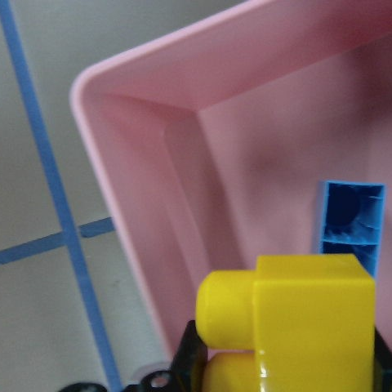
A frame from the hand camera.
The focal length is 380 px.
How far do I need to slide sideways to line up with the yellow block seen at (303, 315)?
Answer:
right by 0.2 inches
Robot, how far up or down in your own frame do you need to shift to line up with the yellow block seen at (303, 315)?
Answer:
up by 0.8 inches
